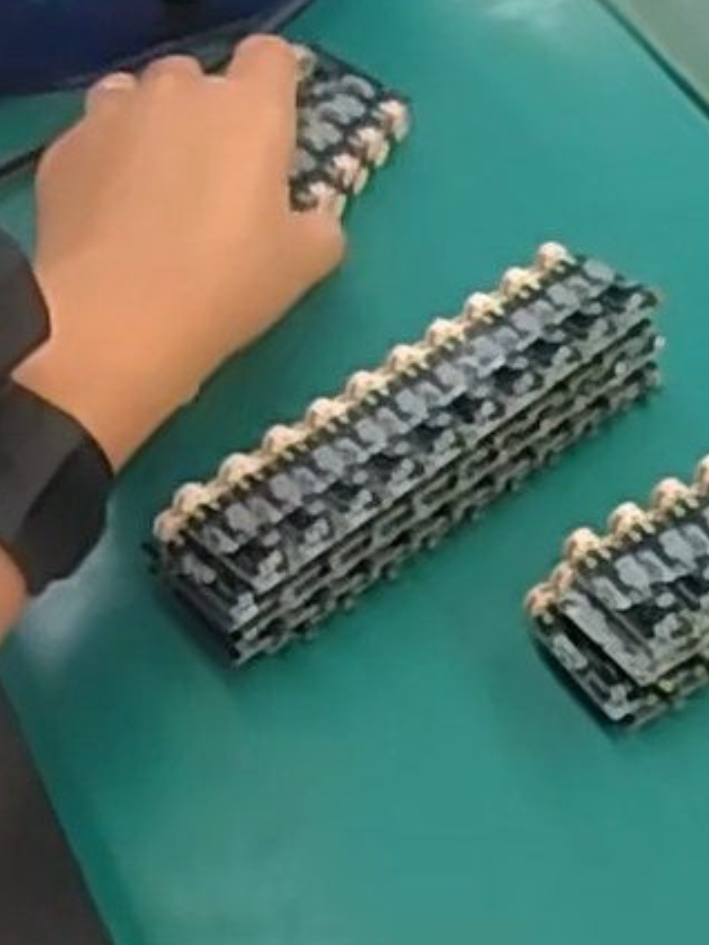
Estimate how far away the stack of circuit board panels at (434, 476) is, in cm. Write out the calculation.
Endpoints: (182, 602), (651, 288)
Real span ~ 16.7 cm
Span in pixels = sqrt((651 - 182)**2 + (602 - 288)**2) = 564 px
Focal length ~ 1580 px
Depth = focal length * real span / span in pixels = 1580 * 16.7 / 564 = 46.8 cm
